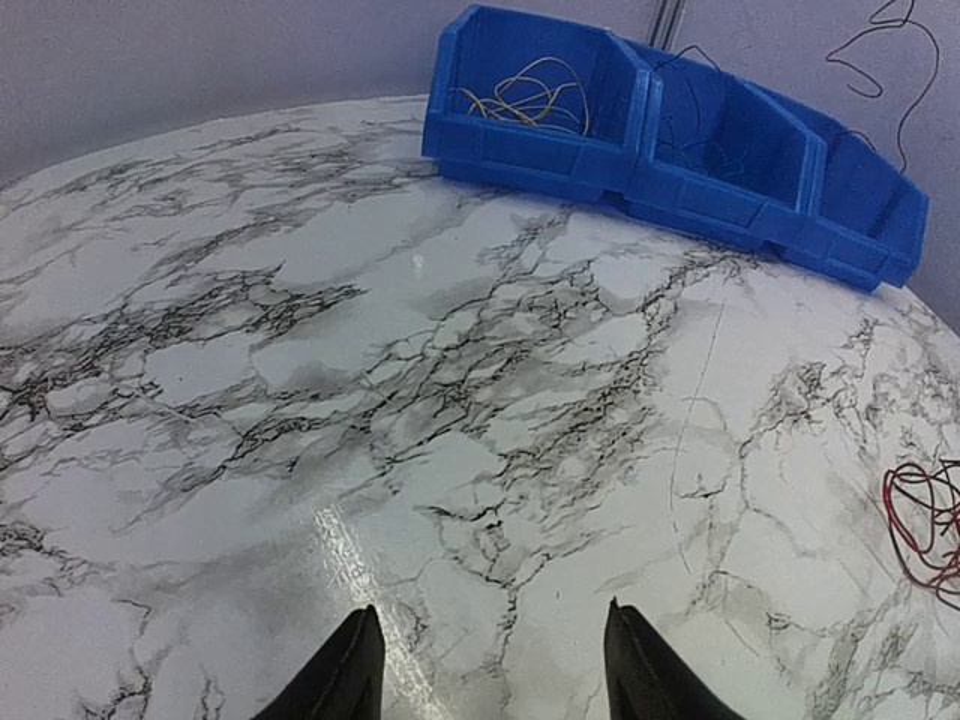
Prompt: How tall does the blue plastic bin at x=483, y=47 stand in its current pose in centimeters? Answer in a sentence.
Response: The blue plastic bin at x=483, y=47 stands 11 cm high.

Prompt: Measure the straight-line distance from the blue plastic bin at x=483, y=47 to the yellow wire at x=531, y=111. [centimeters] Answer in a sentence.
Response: The actual distance between the blue plastic bin at x=483, y=47 and the yellow wire at x=531, y=111 is close to 9 cm.

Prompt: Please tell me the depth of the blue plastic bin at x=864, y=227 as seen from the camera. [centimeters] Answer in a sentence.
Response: The distance between the camera and the blue plastic bin at x=864, y=227 comes out to 42 cm.

